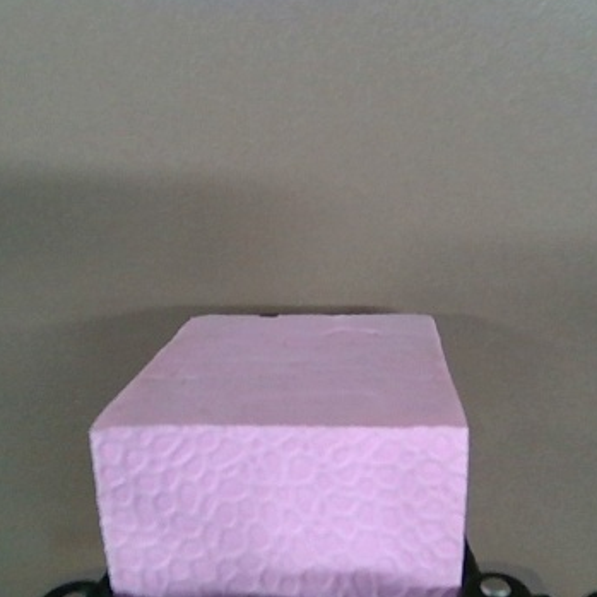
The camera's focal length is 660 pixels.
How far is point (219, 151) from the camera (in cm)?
16.8
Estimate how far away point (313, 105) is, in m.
0.17
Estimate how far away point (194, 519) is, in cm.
10.4
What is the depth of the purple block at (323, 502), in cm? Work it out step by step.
True span ≈ 5.7 cm
Edge pixels: (98, 502), (464, 502)
Apparent span = 464 − 98 = 366 px
Depth = focal length × true span ÷ apparent span = 660 × 5.7 ÷ 366 = 10.3 cm
